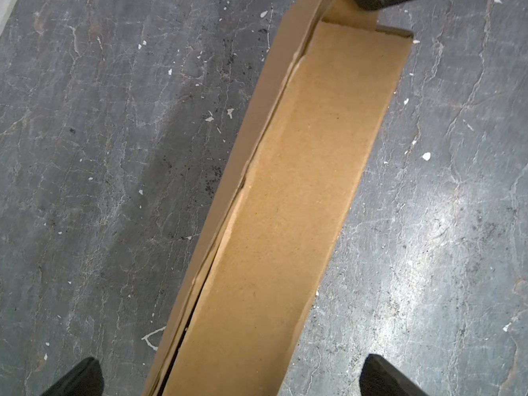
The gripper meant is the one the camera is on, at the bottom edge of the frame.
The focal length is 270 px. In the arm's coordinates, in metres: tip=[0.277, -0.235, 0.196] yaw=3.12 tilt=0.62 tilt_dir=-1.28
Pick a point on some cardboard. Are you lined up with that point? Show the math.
Cardboard: at (328, 79)
Going straight down, the gripper lands at: (239, 357)
Offset right in the image ≈ 0.043 m
Offset up in the image ≈ 0.113 m
Image right, in the arm's axes = (cos(yaw), sin(yaw)) = (cos(3.12), sin(3.12)) = (-1.000, 0.022)
Image up, in the arm's axes = (-sin(yaw), cos(yaw)) = (-0.022, -1.000)
Move = offset right × image right + offset up × image up = 0.043 × (-1.000, 0.022) + 0.113 × (-0.022, -1.000) = (-0.045, -0.112) m
New position = tip + move = (0.277, -0.235) + (-0.045, -0.112) = (0.232, -0.347) m
Length of the move = √((-0.045)² + (-0.112)²) = 0.121 m
Lined up (within 0.02 m)? 0.121 ≥ 0.02, so no
